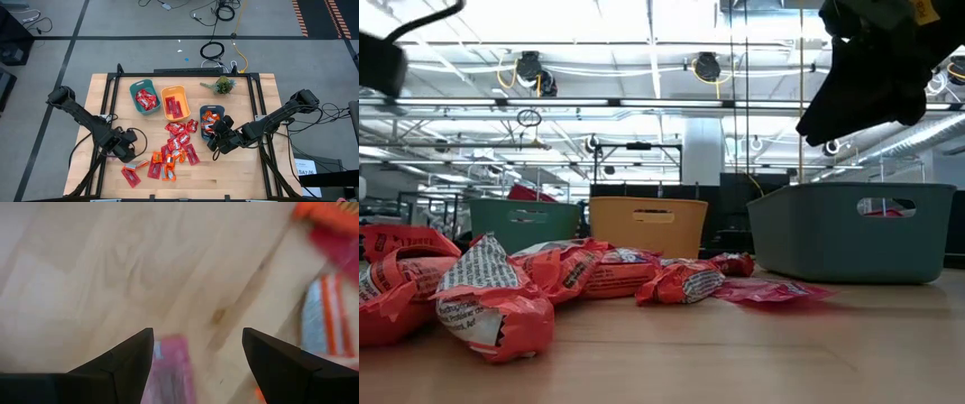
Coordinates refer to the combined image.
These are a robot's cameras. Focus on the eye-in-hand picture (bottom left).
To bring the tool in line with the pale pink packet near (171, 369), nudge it left.
